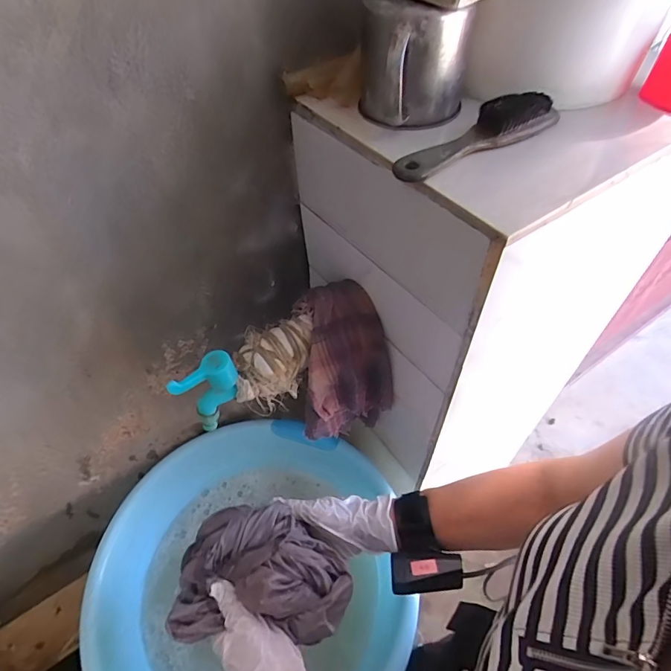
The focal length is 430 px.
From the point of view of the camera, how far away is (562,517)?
11.16 inches

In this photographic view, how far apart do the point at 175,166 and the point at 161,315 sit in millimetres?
186

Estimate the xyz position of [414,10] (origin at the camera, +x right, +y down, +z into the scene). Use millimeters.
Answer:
(58, -236, 313)

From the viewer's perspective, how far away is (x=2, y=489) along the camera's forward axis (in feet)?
1.826

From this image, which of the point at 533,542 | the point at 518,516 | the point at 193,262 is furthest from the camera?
the point at 193,262

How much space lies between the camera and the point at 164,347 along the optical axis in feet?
1.818

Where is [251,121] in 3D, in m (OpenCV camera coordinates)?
(-0.083, -0.209, 0.419)

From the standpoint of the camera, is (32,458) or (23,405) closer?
(23,405)

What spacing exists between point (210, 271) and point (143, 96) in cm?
20.5

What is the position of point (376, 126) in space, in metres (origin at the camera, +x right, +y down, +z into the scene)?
(0.036, -0.184, 0.378)

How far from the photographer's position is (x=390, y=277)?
0.428 meters

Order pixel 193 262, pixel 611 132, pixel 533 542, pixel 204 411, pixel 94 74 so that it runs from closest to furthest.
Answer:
pixel 533 542 < pixel 94 74 < pixel 611 132 < pixel 204 411 < pixel 193 262

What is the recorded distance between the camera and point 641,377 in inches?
57.93

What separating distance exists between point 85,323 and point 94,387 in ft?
0.315

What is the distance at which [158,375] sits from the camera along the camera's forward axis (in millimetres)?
574

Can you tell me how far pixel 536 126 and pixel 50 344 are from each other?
514 mm

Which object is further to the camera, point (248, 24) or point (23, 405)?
point (23, 405)

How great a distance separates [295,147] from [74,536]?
0.698m

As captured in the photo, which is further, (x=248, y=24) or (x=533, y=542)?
(x=248, y=24)

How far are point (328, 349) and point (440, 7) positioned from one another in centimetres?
30.6

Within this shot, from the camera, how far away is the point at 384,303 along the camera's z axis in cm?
46.7

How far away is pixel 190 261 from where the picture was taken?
502mm

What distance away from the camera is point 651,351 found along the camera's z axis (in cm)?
147.6
